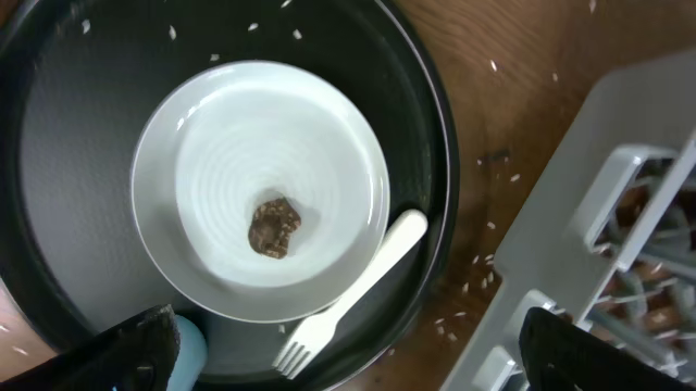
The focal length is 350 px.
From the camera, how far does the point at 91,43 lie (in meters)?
0.266

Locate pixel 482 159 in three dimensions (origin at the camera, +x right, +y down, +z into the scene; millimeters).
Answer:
(103, -27, 265)

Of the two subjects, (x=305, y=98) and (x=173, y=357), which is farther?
(x=305, y=98)

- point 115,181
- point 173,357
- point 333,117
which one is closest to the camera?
point 173,357

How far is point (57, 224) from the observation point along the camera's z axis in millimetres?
281

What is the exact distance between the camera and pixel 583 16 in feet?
0.832

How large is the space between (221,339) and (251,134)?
166 millimetres

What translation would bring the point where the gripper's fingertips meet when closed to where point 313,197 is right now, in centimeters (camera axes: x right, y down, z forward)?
(-2.3, -3.3, 17.2)

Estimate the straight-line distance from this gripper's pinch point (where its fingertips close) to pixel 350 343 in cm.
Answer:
19.5

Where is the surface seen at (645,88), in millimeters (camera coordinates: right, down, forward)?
(178, -63, 207)

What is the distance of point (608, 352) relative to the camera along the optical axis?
6.8cm

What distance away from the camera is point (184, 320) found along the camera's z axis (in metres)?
0.277

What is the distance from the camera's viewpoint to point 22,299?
277 mm

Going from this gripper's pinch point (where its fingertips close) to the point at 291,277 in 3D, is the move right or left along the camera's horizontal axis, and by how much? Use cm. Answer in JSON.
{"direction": "left", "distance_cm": 4.1}

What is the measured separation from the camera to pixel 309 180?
26.6cm

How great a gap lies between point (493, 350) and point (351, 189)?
140 millimetres

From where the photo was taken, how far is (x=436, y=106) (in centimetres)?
24.8

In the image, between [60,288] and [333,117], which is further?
[60,288]

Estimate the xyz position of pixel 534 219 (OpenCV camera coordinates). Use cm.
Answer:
(13.2, 1.7, 24.4)

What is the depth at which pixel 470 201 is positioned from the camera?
0.878 feet

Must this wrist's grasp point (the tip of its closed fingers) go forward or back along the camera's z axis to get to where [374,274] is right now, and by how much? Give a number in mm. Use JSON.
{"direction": "forward", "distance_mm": 168}

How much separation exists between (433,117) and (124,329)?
227mm

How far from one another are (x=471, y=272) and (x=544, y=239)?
0.065 m

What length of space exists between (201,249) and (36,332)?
150 millimetres

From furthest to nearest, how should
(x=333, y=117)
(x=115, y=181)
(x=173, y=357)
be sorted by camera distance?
(x=115, y=181)
(x=333, y=117)
(x=173, y=357)

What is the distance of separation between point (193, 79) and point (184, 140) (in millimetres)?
47

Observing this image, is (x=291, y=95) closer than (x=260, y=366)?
Yes
